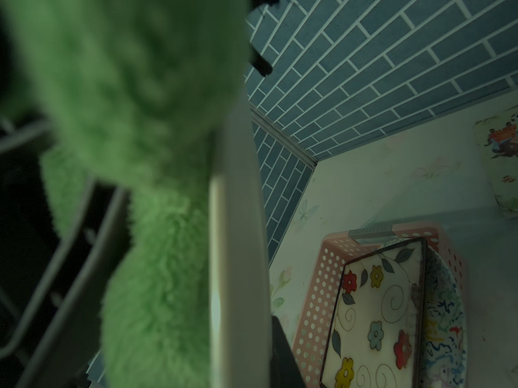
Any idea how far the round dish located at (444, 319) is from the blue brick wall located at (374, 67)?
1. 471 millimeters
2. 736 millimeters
1.
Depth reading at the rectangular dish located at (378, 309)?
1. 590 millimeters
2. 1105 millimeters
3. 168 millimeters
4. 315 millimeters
4.
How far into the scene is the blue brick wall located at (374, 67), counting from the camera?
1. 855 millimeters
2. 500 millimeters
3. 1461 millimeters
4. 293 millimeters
2.
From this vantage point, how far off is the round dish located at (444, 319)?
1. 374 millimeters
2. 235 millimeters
2.
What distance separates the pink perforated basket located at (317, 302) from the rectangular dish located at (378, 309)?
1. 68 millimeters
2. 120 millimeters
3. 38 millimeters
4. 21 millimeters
2.
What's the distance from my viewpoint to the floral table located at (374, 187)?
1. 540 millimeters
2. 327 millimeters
1.
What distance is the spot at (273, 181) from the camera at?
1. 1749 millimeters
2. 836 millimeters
2.
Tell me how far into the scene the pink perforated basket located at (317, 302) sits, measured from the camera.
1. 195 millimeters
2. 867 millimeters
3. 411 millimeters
3.
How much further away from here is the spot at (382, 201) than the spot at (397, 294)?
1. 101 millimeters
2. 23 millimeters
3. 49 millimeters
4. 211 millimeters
4.
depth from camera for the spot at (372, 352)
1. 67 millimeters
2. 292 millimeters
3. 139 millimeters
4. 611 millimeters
2.
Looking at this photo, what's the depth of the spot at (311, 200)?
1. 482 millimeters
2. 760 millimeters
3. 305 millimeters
2.
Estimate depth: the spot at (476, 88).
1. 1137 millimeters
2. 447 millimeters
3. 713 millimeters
2.
